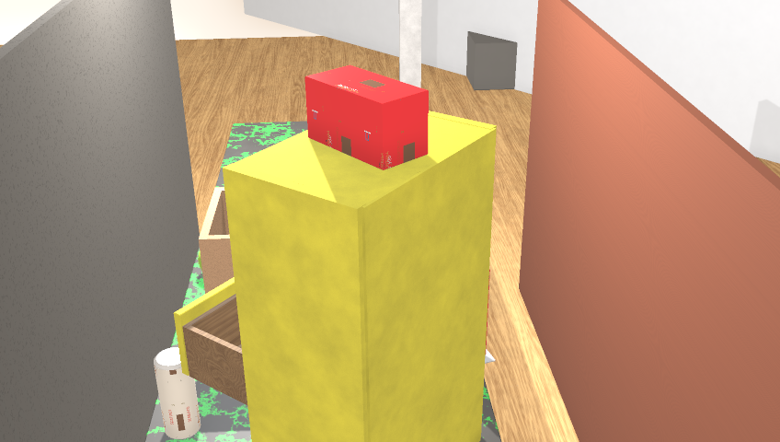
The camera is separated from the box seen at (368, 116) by 90.5 cm.
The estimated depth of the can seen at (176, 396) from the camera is 121.4 cm.
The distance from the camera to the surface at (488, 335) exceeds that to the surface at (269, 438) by 149.0 cm.
